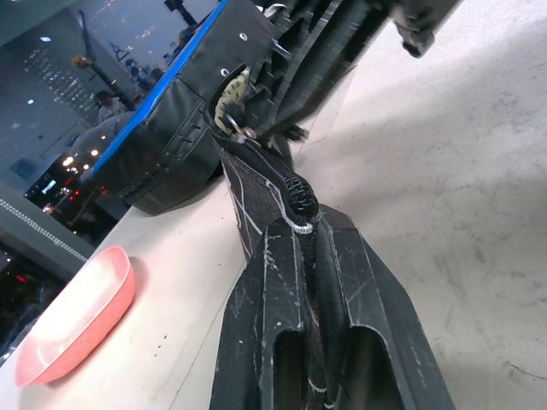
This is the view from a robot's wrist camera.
measured distance the spot at pixel x=279, y=191 to the spot at pixel x=448, y=314 (m) = 0.101
the spot at pixel x=421, y=131–the spot at pixel x=509, y=245 distance (m) = 0.119
the spot at pixel x=214, y=189 camera range (m) = 0.433
sensor-to-spot at pixel x=270, y=45 distance (m) = 0.119
the spot at pixel x=448, y=314 distance from lens (m) = 0.145
greater camera distance (the spot at pixel x=279, y=191, the spot at pixel x=90, y=382) = spot at pixel x=90, y=382
estimated depth of the spot at pixel x=421, y=131 (m) = 0.242
the spot at pixel x=509, y=245 depth (from camera) (m) = 0.147
